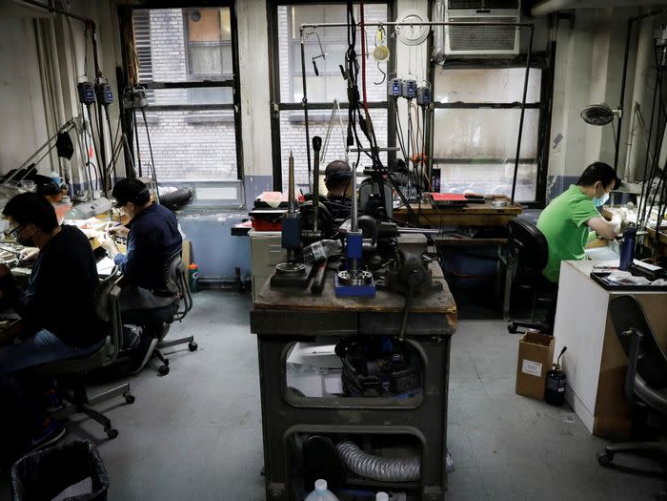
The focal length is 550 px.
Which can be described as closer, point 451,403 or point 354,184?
point 354,184

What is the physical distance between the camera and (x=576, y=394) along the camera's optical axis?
2.73 metres

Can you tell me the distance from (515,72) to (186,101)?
2.79m

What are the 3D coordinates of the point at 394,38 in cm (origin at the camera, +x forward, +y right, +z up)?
(443, 50, 171)

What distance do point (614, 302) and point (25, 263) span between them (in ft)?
9.49

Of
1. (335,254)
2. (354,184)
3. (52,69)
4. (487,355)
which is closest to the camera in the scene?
(354,184)

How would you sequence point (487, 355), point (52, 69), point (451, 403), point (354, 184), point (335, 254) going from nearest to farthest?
point (354, 184) < point (335, 254) < point (451, 403) < point (487, 355) < point (52, 69)

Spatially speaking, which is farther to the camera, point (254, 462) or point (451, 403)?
point (451, 403)

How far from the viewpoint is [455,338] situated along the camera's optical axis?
372cm

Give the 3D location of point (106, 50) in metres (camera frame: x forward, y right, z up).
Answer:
(4.61, -1.89, 1.67)

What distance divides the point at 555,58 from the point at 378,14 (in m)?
1.49

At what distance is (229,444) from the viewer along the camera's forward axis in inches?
100

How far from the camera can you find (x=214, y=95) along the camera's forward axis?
469cm

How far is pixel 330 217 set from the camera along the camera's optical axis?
2.35m

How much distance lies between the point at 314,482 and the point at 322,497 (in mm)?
154

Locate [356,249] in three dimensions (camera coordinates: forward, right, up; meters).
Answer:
(1.97, 0.08, 0.00)

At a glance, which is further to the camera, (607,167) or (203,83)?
(203,83)

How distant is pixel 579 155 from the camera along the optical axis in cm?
450

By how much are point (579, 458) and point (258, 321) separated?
5.27ft

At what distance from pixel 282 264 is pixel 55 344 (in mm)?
1160

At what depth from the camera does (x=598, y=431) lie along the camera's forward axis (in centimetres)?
256

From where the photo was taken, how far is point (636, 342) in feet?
6.53

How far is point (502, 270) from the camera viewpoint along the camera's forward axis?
422 centimetres
